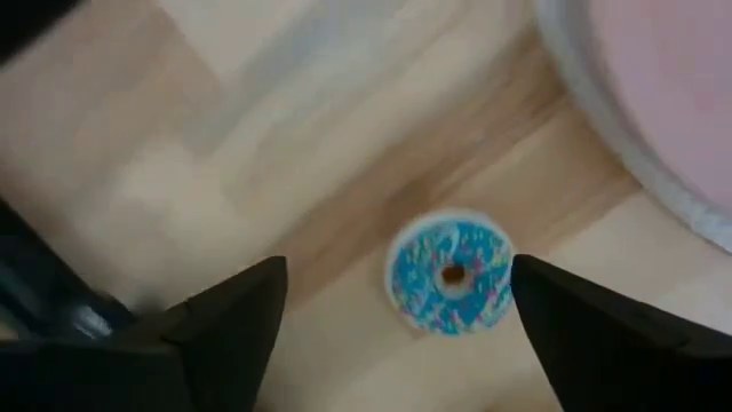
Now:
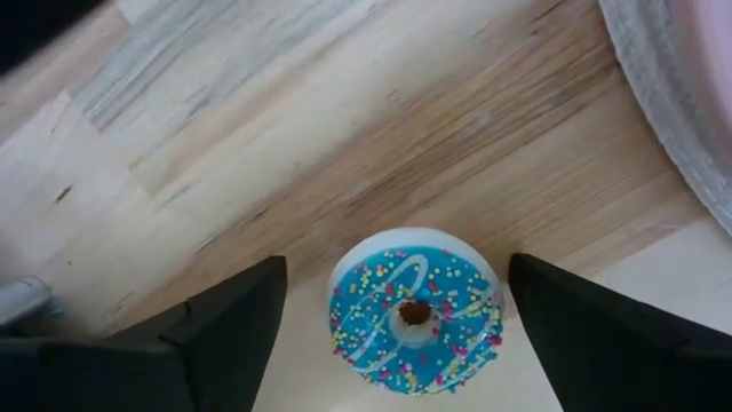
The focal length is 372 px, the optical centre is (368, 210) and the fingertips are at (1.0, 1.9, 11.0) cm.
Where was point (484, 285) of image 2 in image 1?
[500, 242]
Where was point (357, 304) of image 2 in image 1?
[413, 271]
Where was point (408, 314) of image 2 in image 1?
[449, 275]
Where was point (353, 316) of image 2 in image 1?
[411, 280]
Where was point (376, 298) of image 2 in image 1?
[426, 264]
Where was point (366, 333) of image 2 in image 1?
[422, 292]
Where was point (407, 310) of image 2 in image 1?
[447, 273]
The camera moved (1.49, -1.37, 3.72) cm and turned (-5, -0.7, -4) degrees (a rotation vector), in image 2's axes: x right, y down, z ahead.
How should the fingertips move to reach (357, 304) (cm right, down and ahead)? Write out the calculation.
Same point in image 1: (413, 271)
Lens distortion: small
Without the rotation = (413, 271) rotated by (5, 0.7, 4) degrees = (414, 241)
Parallax in y = 241 - 304 = -63 px
Pixels from centre = 241 - 210 = 31 px
Depth = (focal length · move down - pixels from centre · move ahead) / parallax = (372 · (-1.37) - 31 · 3.72) / (-63) = (-509.64 - 115.32) / (-63) = -624.96 / (-63) = 9.9 cm
Right of the camera = (x - centre x) · depth / focal length = (357 - 368) · 9.9 / 372 = -0.3 cm
Down from the camera = (y - centre y) · depth / focal length = (304 - 210) · 9.9 / 372 = 2.5 cm
Offset = (right, down, depth) - fingertips = (-0.3, 2.5, 9.9) - (1.0, 1.9, 11.0) = (-1.3, 0.6, -1.1) cm
If I closed now, would that point be between the fingertips? yes
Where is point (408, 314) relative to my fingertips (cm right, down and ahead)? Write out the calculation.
Same point in image 1: (449, 275)
Lens distortion: small
Without the rotation = (449, 275) rotated by (5, 0.7, 4) degrees = (449, 248)
Parallax in y = 248 - 314 = -66 px
Pixels from centre = 248 - 210 = 38 px
Depth = (focal length · move down - pixels from centre · move ahead) / parallax = (372 · (-1.37) - 38 · 3.72) / (-66) = (-509.64 - 141.36) / (-66) = -651 / (-66) = 9.9 cm
Right of the camera = (x - centre x) · depth / focal length = (408 - 368) · 9.9 / 372 = 1.1 cm
Down from the camera = (y - centre y) · depth / focal length = (314 - 210) · 9.9 / 372 = 2.8 cm
Offset = (right, down, depth) - fingertips = (1.1, 2.8, 9.9) - (1.0, 1.9, 11.0) = (0.1, 0.9, -1.1) cm
If I closed now, would that point be between the fingertips? yes
